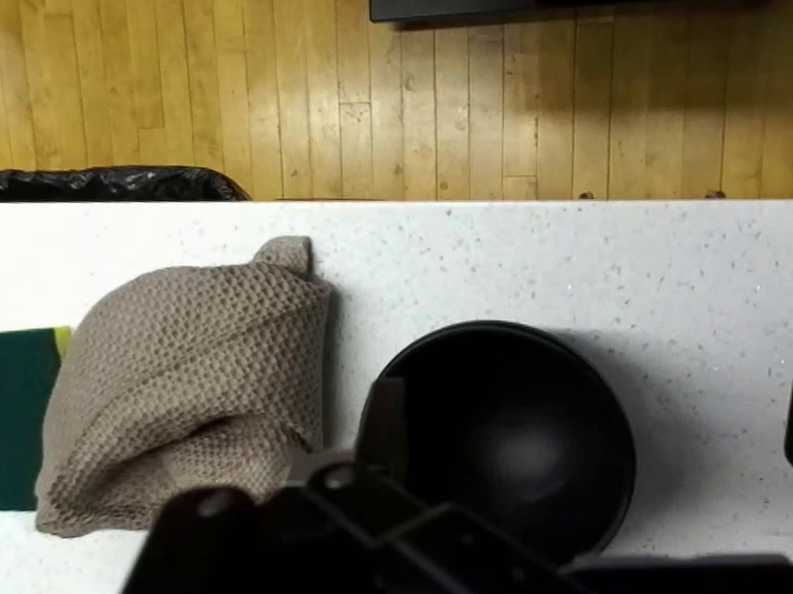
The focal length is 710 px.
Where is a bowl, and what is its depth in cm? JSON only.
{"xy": [521, 440], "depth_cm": 36.0}
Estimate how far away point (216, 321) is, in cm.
34.3
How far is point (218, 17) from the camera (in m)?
1.278
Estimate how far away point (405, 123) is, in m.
1.233
